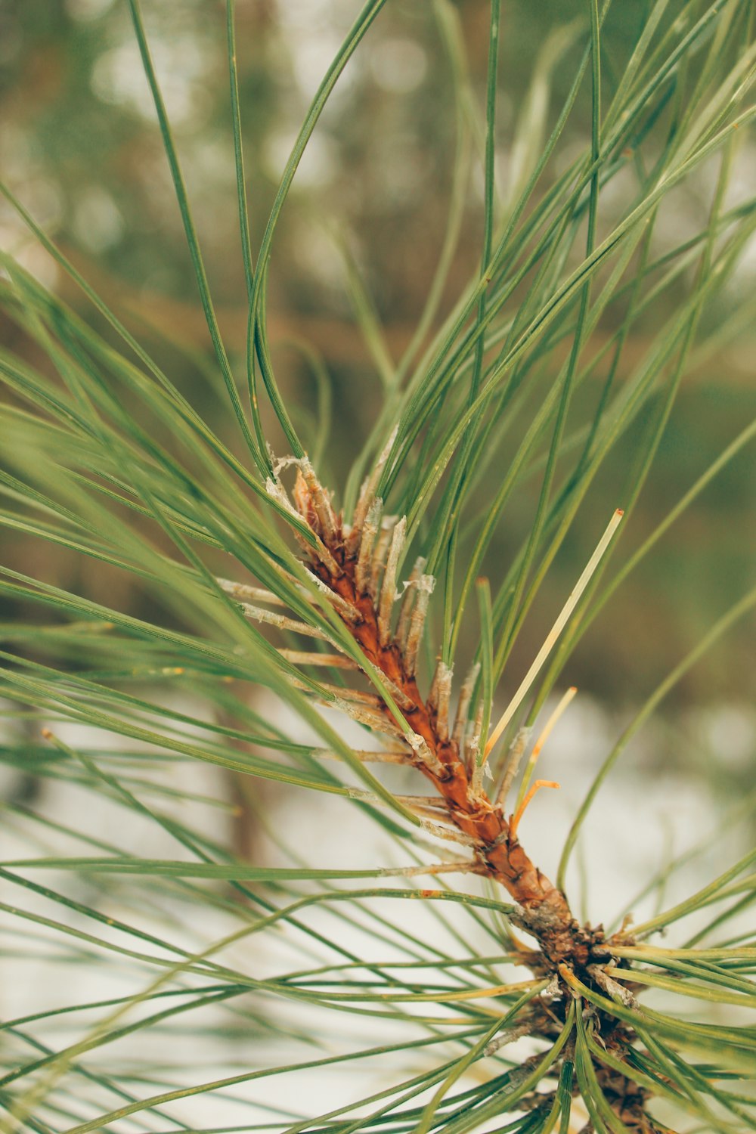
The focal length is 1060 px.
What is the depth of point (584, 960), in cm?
10.7
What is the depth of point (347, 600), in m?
0.107
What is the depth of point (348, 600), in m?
0.107
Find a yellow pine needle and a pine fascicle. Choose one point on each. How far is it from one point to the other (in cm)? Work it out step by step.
Yellow pine needle: at (553, 633), depth: about 10.6 cm
Pine fascicle: at (390, 580), depth: about 10.3 cm
Offset across the image: about 1.7 cm
Depth offset = 10.6 - 10.3 = 0.3 cm
Straight-line distance = sqrt(offset across the image^2 + depth offset^2) = sqrt(1.7^2 + 0.3^2) = 1.7 cm
